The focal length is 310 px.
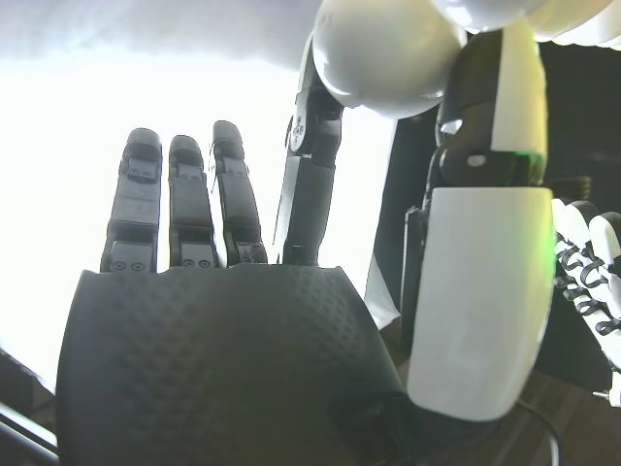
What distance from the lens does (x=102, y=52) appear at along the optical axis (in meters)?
0.28

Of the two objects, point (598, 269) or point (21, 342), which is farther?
point (21, 342)

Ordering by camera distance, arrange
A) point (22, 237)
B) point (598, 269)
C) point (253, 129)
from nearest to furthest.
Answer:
point (598, 269) < point (22, 237) < point (253, 129)

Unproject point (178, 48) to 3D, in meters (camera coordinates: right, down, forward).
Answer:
(-0.140, -0.211, 0.312)

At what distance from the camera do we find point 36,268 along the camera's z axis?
1.011 feet

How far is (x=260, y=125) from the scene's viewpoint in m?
0.40

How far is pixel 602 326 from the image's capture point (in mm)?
226

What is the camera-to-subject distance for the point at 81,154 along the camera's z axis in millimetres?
296

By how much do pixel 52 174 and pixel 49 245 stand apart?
0.243 feet

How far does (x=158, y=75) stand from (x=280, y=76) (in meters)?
0.15

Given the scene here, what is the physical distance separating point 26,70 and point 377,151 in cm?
51.3

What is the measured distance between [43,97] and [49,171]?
0.07 meters

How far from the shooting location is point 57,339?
1.124 ft

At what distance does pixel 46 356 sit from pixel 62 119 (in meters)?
0.27

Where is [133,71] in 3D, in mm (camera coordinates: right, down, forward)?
(-178, -178, 297)

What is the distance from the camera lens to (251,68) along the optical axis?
1.218 ft

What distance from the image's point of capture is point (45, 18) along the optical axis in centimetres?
24.4

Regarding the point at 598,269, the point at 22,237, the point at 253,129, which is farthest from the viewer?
the point at 253,129

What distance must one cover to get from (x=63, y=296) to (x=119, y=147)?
0.583 feet

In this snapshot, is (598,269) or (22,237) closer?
(598,269)

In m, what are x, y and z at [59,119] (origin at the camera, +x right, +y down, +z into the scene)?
(-0.237, -0.122, 0.276)

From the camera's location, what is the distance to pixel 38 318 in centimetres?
32.5
